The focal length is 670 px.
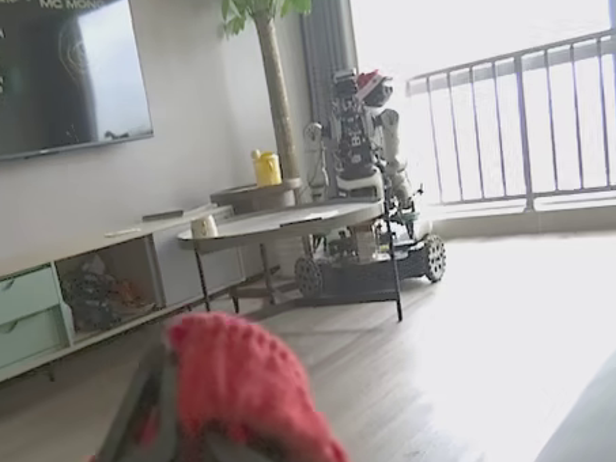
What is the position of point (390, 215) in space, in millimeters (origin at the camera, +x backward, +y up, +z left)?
(-2879, 58, -336)

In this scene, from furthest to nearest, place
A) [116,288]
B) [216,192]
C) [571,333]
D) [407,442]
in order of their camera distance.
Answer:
1. [216,192]
2. [116,288]
3. [571,333]
4. [407,442]

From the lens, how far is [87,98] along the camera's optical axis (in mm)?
2609

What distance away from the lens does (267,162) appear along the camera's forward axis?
308.3 centimetres

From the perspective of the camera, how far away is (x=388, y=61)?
3.780m

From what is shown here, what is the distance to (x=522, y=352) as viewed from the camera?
2064 mm

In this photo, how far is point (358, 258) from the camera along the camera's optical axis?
9.798 feet

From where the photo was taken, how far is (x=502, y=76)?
3518mm

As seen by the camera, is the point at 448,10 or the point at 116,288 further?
the point at 448,10

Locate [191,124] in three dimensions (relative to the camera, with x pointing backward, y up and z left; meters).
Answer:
(-3.139, 0.495, 0.535)

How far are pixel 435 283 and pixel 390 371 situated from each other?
954 millimetres

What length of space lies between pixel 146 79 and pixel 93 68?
34.5cm

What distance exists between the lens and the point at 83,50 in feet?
8.508

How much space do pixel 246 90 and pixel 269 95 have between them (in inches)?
6.08

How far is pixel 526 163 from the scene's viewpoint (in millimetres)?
3541

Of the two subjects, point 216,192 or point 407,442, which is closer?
point 407,442

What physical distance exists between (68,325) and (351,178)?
1273 millimetres

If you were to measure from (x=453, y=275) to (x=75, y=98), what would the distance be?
1.742m

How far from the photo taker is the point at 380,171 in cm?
279.3

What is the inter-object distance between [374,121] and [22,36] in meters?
1.408

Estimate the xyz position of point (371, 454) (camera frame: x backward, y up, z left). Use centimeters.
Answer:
(-157.3, -51.0, -14.5)

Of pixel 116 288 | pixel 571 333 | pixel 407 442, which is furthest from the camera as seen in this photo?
pixel 116 288

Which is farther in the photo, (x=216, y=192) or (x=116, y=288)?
(x=216, y=192)
